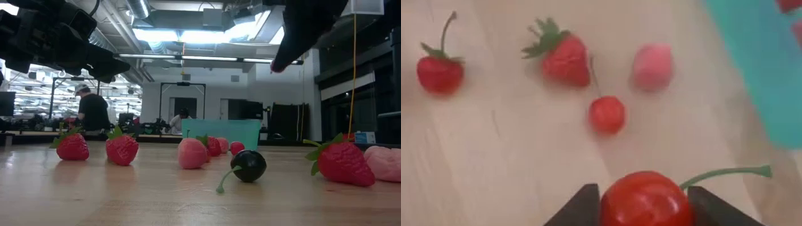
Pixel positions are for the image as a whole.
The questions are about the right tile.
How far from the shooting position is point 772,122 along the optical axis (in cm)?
28.7

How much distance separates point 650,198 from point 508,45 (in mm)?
204

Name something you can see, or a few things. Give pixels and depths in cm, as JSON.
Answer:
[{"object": "small red cherry", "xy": [645, 217], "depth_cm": 9.1}]

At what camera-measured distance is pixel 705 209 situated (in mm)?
84

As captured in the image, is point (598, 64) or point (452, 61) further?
point (598, 64)

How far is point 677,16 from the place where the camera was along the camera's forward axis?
30.1 centimetres

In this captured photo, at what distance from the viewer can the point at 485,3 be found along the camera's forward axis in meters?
0.27

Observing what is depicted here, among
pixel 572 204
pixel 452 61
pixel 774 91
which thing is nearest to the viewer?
pixel 572 204

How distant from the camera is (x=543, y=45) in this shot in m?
0.25

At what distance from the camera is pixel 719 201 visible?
8.8cm

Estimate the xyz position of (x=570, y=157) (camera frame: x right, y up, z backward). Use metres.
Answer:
(-0.021, -0.031, -0.251)

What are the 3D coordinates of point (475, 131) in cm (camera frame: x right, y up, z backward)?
(-8.3, -1.2, -24.6)

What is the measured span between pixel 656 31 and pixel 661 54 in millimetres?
40

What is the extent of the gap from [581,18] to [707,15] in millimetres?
105

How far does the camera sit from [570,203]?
0.09m

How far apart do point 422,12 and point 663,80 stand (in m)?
0.17

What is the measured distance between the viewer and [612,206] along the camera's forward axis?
0.09 meters

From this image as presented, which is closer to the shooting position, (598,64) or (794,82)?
(598,64)
